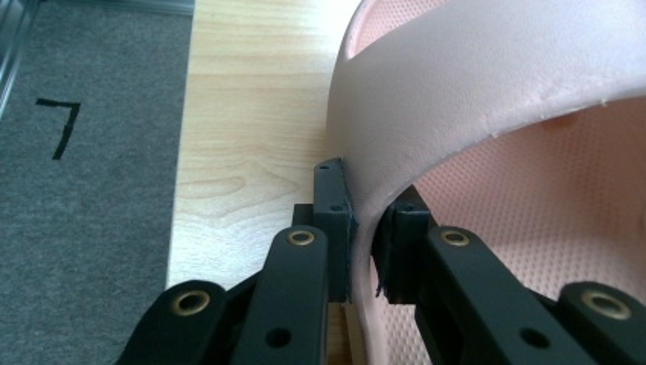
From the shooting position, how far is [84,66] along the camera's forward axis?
87.9 cm

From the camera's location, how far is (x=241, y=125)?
164mm

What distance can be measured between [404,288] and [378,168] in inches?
1.25

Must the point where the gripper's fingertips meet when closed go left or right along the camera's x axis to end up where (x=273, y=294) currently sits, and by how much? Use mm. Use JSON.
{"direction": "left", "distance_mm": 18}

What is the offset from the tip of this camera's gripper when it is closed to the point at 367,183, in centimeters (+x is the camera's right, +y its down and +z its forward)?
(0.2, -0.7, -2.7)

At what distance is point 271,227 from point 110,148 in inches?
32.84

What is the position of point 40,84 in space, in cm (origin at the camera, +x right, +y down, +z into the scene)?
(-72.0, -25.1, 83.5)

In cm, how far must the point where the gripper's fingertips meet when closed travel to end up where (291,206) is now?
4.6

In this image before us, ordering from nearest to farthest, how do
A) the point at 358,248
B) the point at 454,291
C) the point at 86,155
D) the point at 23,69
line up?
the point at 454,291 → the point at 358,248 → the point at 86,155 → the point at 23,69

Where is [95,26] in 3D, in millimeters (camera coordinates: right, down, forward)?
(-649, -446, 934)

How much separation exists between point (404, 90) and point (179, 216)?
0.352 ft

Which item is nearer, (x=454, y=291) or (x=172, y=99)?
(x=454, y=291)

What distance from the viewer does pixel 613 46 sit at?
6.9 centimetres

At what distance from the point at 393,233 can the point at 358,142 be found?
1.11 inches

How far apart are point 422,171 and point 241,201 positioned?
0.094m

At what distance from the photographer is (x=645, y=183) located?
14.6 centimetres

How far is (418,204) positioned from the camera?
83mm

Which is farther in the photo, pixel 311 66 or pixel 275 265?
pixel 311 66

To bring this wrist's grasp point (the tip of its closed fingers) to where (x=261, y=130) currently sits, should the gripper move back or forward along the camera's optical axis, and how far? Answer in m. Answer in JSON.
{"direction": "forward", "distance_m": 0.052}

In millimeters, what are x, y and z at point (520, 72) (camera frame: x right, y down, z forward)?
(43, -24, 71)

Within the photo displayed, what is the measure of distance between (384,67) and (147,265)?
777 mm

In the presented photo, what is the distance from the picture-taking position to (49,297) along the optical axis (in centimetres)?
66.9

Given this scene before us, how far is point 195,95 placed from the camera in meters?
0.166

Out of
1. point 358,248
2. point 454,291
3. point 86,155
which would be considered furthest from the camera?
point 86,155

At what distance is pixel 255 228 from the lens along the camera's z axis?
0.477 feet

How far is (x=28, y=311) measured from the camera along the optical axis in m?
0.655

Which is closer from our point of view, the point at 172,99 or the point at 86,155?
the point at 86,155
